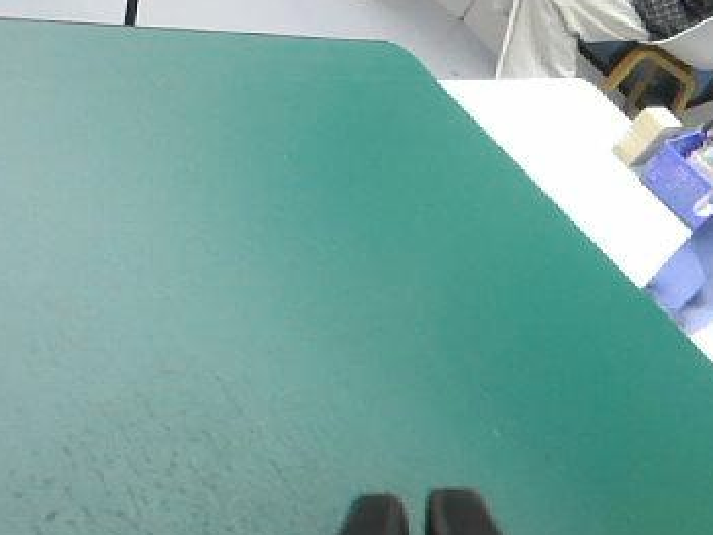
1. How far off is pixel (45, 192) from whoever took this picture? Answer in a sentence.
The estimated depth of pixel (45, 192) from the camera is 55.2 centimeters.
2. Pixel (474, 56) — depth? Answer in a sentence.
Pixel (474, 56) has a depth from the camera of 353.2 centimeters.
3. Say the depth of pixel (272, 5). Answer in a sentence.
Pixel (272, 5) lies at roughly 291.5 centimeters from the camera.
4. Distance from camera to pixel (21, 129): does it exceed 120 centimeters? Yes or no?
No.
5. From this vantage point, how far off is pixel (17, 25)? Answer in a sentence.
Pixel (17, 25) sits 65.7 centimeters from the camera.
